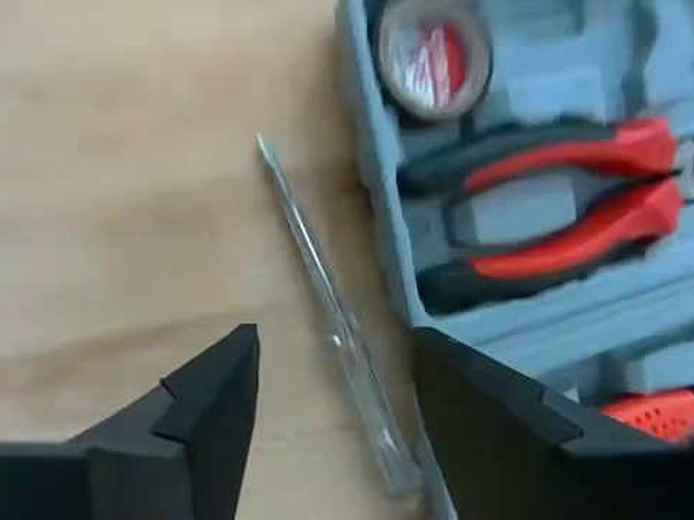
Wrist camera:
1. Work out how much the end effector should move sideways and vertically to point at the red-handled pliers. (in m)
Go 0.133 meters to the right and 0.030 meters up.
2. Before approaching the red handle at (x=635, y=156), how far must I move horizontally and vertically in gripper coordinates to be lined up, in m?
The alignment correction needed for the red handle at (x=635, y=156) in the gripper's own frame is 0.108 meters to the right and 0.036 meters up.
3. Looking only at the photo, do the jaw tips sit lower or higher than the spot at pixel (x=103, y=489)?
The jaw tips are higher in the photo.
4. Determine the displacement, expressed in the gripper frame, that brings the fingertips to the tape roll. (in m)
0.034 meters to the right, 0.072 meters up and 0.064 meters forward in the gripper frame.
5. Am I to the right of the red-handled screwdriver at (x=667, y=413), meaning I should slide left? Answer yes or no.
no
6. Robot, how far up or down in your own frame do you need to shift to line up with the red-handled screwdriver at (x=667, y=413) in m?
Around 0.053 meters down, I think.
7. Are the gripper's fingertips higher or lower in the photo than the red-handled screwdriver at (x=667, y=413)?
In the photo, the gripper's fingertips appear higher than the red-handled screwdriver at (x=667, y=413).
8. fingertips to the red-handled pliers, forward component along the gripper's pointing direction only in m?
The red-handled pliers: 0.074 meters.
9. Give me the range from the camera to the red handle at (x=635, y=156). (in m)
I'd say 0.159 meters.
